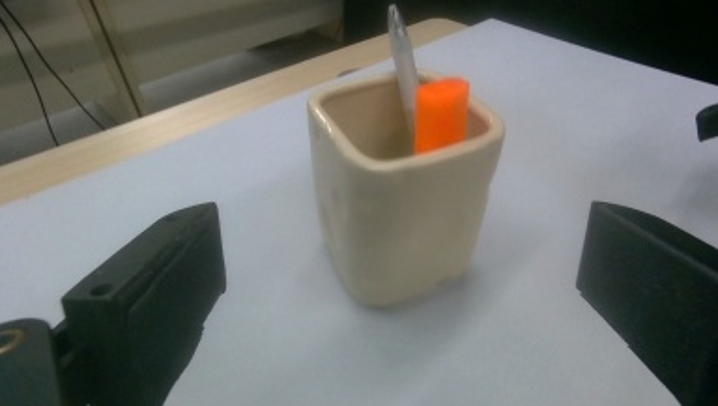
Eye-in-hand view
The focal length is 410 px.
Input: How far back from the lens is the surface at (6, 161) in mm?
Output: ~1420 mm
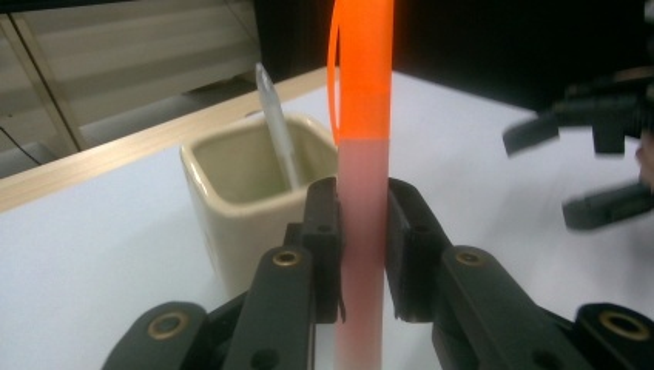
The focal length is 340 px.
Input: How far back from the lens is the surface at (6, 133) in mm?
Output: ~1009 mm
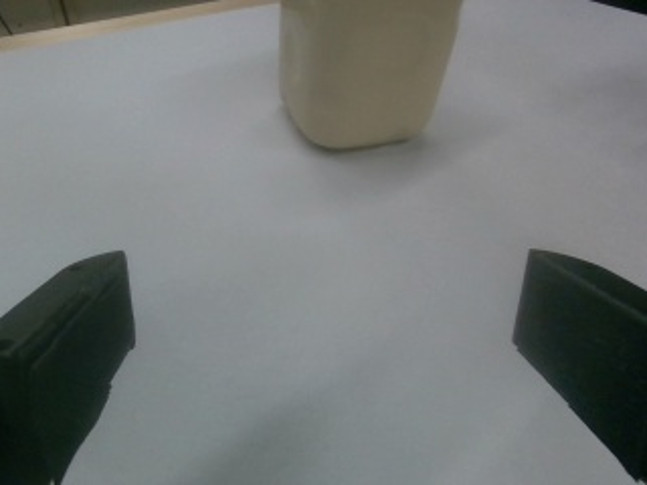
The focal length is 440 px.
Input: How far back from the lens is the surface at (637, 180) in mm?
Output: ~271 mm
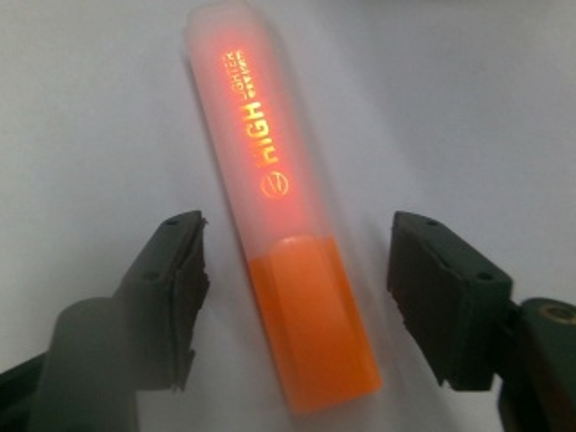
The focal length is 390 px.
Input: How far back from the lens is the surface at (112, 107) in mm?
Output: ~125 mm
